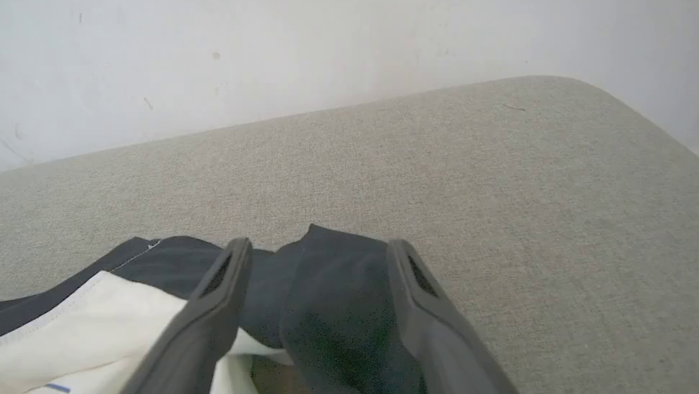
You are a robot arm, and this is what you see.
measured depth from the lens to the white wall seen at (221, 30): 46 cm.
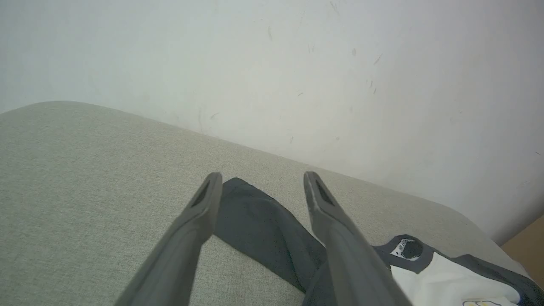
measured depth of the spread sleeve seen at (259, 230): 25 cm.
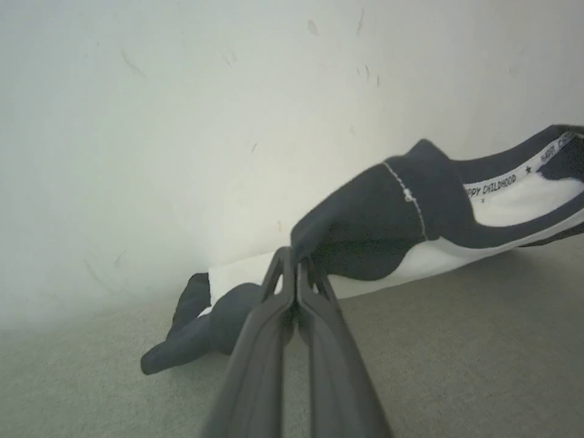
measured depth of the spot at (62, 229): 36 cm.
